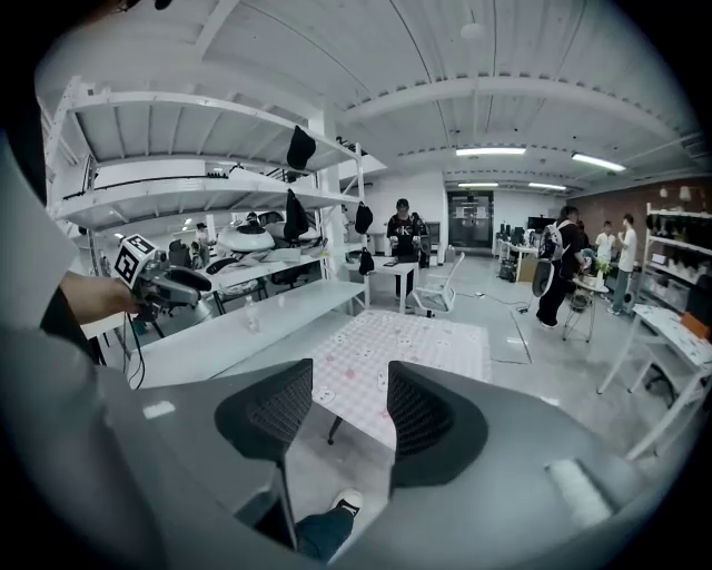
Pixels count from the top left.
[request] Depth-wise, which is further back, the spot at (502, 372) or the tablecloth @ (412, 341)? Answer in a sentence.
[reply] In terms of distance to the camera, between the spot at (502, 372) and the tablecloth @ (412, 341) the larger belongs to the spot at (502, 372).
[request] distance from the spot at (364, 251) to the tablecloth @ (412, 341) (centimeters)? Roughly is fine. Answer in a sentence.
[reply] Measured point to point, the spot at (364, 251) and the tablecloth @ (412, 341) are 96 centimeters apart.
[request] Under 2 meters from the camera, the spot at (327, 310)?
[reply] Yes
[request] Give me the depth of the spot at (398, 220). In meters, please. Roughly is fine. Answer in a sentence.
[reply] The spot at (398, 220) is at a depth of 2.17 meters.
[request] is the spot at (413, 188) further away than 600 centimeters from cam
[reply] No
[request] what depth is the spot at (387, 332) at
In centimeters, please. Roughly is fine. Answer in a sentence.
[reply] From the viewpoint of this photo, the spot at (387, 332) is 80 centimeters away.
